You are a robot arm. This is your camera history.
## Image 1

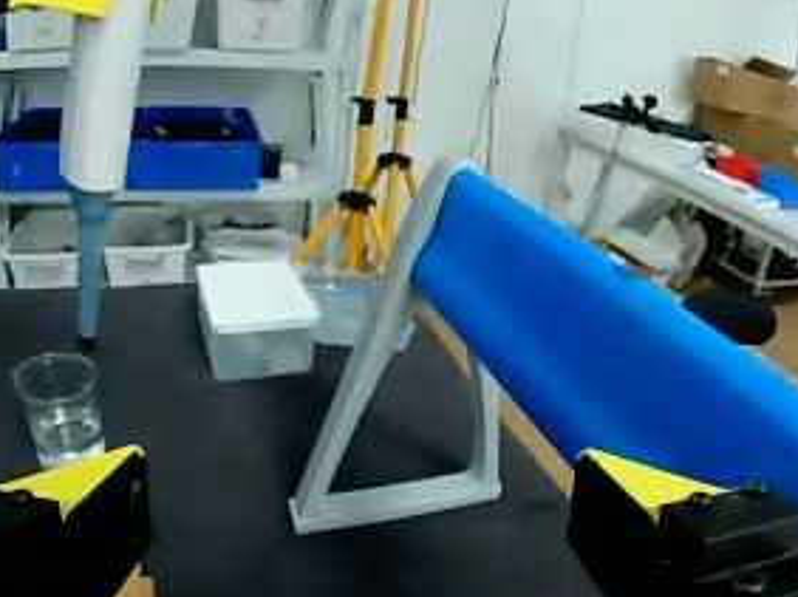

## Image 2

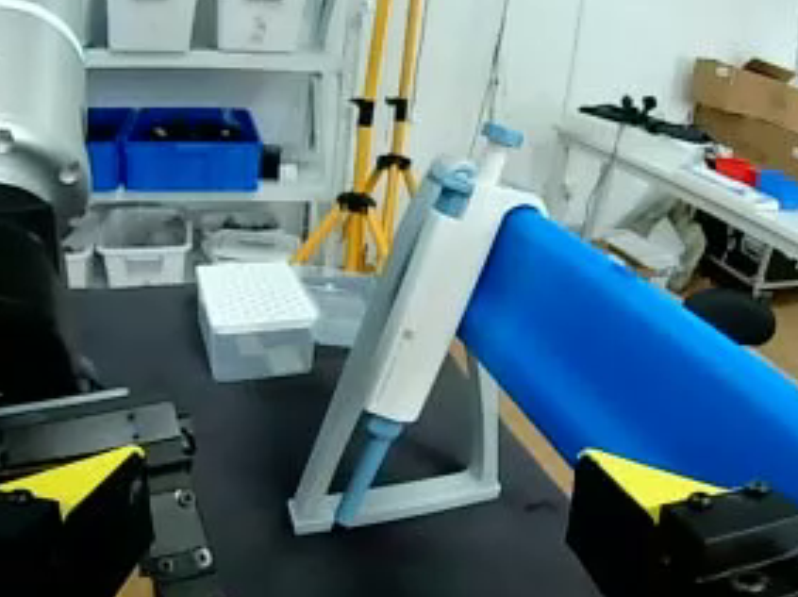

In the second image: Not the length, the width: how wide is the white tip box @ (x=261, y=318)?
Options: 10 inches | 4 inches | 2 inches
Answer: 4 inches
